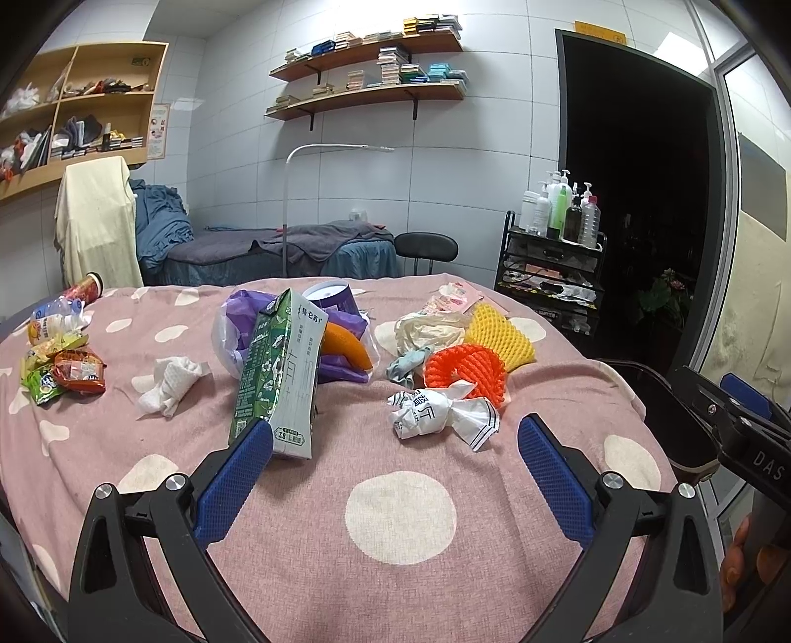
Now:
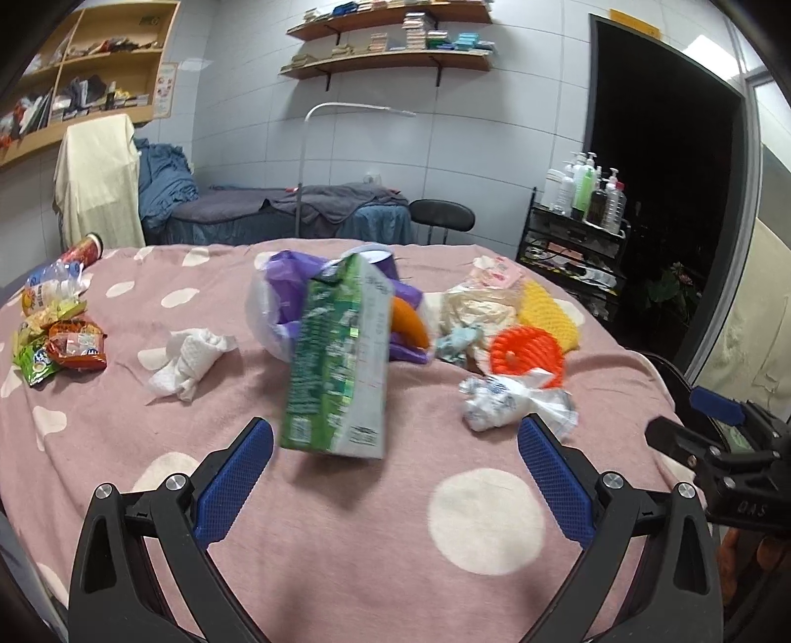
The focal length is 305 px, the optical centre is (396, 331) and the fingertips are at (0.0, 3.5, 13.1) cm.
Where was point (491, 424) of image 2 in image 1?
[415, 432]
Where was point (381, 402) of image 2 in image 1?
[309, 410]
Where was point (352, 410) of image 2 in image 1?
[279, 414]
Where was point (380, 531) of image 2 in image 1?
[303, 519]
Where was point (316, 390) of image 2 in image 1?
[252, 398]
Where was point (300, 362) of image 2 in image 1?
[245, 378]
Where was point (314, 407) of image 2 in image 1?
[250, 411]
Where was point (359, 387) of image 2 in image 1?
[287, 396]
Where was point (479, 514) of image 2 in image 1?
[392, 509]
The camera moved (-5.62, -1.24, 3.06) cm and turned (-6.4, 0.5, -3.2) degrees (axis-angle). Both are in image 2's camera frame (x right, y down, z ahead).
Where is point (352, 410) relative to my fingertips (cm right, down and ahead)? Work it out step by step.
Match in image 1: (279, 414)
Lens distortion: too large to triangulate
Estimated depth ≈ 15.2 cm
Right of the camera ≈ -2.3 cm
Down from the camera ≈ 4.1 cm
Offset = (right, down, depth) − fingertips = (-2.3, 4.1, 15.2) − (0.0, 3.5, 13.1) = (-2.3, 0.6, 2.1) cm
Would the fingertips close on that exact spot? no
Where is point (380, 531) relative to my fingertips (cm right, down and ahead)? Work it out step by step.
Match in image 1: (303, 519)
Lens distortion: too large to triangulate
Estimated depth ≈ 13.6 cm
Right of the camera ≈ -0.8 cm
Down from the camera ≈ 10.6 cm
Offset = (right, down, depth) − fingertips = (-0.8, 10.6, 13.6) − (0.0, 3.5, 13.1) = (-0.8, 7.1, 0.5) cm
Would the fingertips close on that exact spot? no
